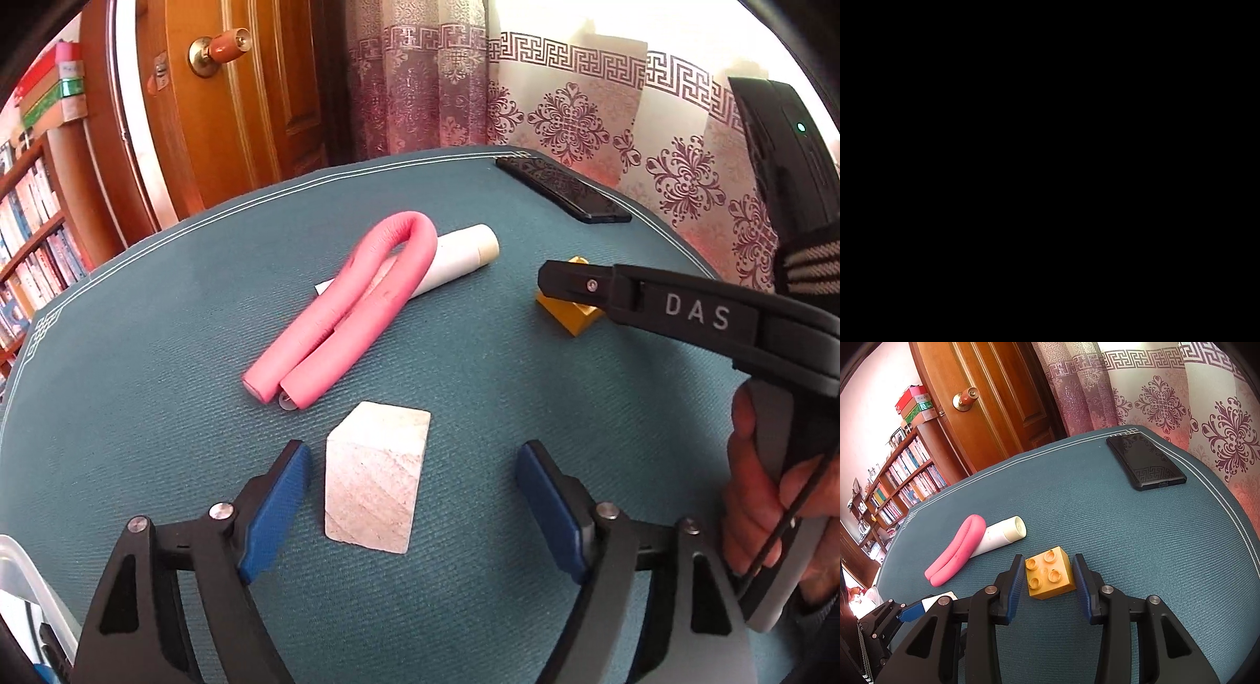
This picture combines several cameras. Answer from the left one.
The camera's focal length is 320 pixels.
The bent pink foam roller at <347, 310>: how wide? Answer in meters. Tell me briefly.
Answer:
Roughly 0.032 m.
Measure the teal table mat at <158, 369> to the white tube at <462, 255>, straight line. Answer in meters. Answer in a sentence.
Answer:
It comes to 0.188 m.
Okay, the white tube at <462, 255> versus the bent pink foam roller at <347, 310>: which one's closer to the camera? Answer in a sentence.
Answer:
The bent pink foam roller is closer to the camera.
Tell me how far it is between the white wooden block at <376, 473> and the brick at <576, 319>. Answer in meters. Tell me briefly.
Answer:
Looks like 0.122 m.
